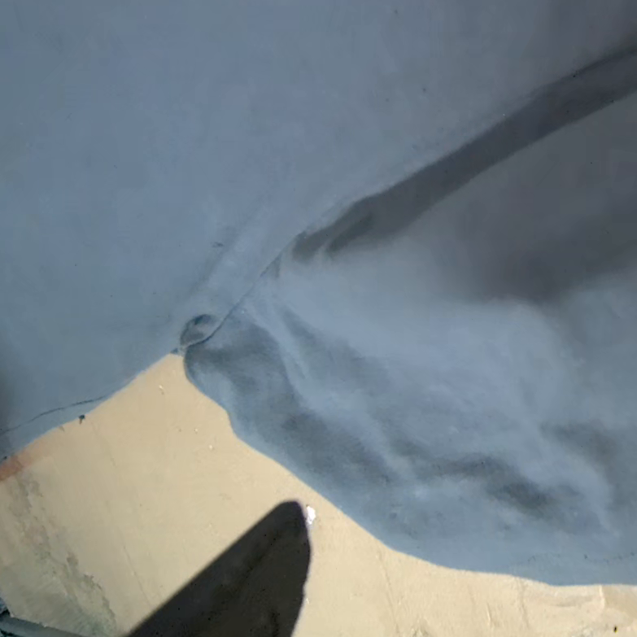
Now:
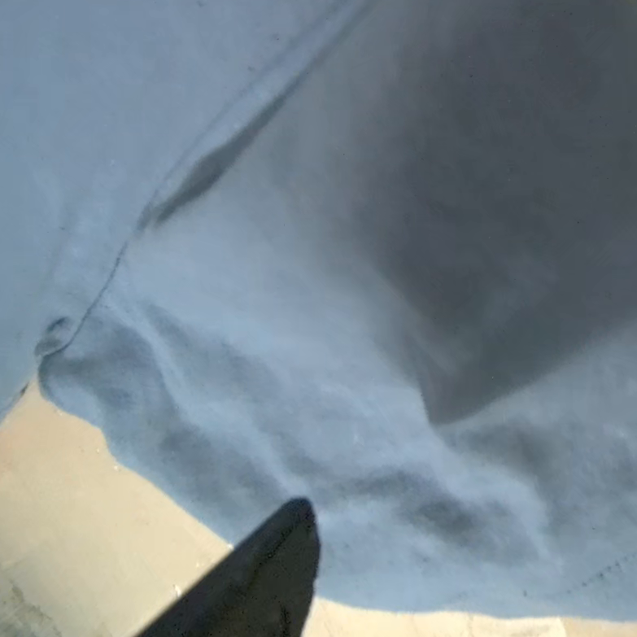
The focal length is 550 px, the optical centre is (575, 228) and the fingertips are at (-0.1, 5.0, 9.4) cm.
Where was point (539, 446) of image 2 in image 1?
[609, 443]
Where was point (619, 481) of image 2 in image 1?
out of view
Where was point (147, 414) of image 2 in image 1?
[270, 399]
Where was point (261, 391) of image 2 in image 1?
[376, 386]
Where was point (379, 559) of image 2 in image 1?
[467, 525]
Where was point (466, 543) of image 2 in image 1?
[542, 516]
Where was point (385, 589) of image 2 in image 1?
[470, 550]
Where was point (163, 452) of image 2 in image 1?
[285, 431]
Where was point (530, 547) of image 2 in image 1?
[595, 521]
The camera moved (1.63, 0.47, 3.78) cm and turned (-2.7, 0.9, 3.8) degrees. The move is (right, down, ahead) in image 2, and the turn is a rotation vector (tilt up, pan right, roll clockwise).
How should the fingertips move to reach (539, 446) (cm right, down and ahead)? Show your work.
Match in image 1: (609, 443)
Lens distortion: small
With the camera's turn undone = (609, 443) rotated by (2.7, -0.9, -3.8) degrees = (613, 411)
Disparity in x = 613 - 539 = 74 px
Pixels from centre = 613 - 575 = 38 px
Depth = (focal length * move right - pixels from centre * move ahead) / disparity = (550 * 1.63 - 38 * 3.78) / 74 = (896.5 - 143.64) / 74 = 752.86 / 74 = 10.2 cm
Right of the camera ≈ -0.7 cm
Down from the camera ≈ 3.8 cm
Offset = (right, down, depth) - fingertips = (-0.7, 3.8, 10.2) - (-0.1, 5.0, 9.4) = (-0.6, -1.2, 0.8) cm
Is that point where the fingertips would close? maybe
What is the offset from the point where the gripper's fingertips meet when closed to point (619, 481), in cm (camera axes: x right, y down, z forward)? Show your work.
Match in image 1: out of view, so can't triangulate
Depth ≈ 10.7 cm
Right of the camera ≈ 0.8 cm
Down from the camera ≈ 4.6 cm
Offset = (right, down, depth) - fingertips = (0.8, 4.6, 10.7) - (-0.1, 5.0, 9.4) = (0.9, -0.4, 1.3) cm
Is that point where the fingertips would close? maybe
